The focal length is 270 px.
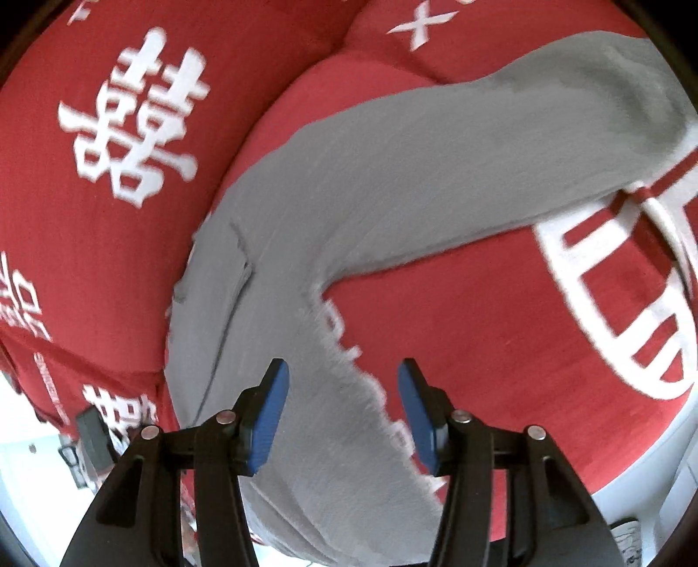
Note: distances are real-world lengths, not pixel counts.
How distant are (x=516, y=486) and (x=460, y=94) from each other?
8.37 inches

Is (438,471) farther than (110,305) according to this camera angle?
No

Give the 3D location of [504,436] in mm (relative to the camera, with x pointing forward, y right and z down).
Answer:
(66, 53, 46)

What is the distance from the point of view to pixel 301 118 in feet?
0.734

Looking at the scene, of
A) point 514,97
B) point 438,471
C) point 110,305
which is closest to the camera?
point 438,471

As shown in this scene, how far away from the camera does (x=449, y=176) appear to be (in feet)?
0.463

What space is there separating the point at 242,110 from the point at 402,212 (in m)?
0.222

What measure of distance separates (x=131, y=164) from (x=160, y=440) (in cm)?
28.6

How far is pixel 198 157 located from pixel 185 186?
0.040 m

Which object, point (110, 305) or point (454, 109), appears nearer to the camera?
point (454, 109)

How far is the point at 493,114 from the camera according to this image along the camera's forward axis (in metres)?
0.121

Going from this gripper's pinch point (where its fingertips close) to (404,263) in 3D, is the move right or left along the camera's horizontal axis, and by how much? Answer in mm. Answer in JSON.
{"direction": "right", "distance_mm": 38}

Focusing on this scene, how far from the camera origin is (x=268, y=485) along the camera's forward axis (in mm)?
248

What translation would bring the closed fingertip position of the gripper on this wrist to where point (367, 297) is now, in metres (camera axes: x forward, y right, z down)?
(0.044, 0.018, -0.035)

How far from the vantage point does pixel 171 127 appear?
7.84 inches

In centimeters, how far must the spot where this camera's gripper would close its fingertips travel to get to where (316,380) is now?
7.6

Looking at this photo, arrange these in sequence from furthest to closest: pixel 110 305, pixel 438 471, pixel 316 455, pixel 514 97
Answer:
1. pixel 110 305
2. pixel 316 455
3. pixel 514 97
4. pixel 438 471

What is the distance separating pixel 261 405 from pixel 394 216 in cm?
13.1

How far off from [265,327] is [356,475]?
14.9cm

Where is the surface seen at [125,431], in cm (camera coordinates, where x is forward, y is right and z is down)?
(57.7, -68.5, 43.8)

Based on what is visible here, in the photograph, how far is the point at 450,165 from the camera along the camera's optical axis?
140 millimetres

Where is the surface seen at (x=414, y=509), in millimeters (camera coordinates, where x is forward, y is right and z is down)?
(142, 54, 153)

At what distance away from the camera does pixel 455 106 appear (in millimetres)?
135

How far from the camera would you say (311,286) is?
0.656 feet

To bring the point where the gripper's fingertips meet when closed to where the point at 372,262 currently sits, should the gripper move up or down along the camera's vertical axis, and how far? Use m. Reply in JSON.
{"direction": "up", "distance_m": 0.057}

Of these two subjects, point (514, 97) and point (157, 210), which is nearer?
point (514, 97)

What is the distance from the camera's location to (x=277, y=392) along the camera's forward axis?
0.100 m
